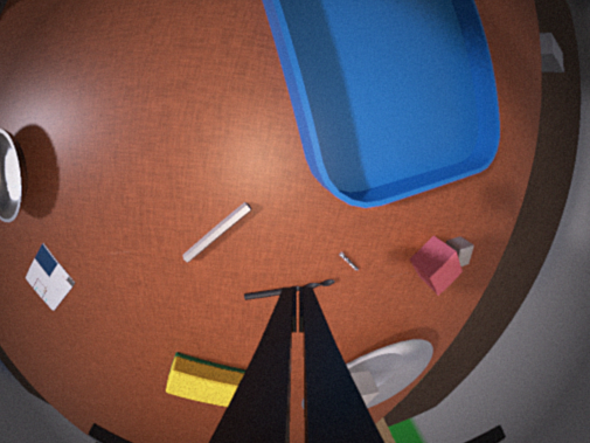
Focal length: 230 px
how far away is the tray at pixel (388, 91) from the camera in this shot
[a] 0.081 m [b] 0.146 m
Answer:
b
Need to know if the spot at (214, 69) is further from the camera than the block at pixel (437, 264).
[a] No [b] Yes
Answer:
a
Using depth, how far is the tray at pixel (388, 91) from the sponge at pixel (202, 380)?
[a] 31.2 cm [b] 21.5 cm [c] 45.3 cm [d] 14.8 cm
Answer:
a
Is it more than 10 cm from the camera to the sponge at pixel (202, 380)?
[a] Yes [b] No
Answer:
a
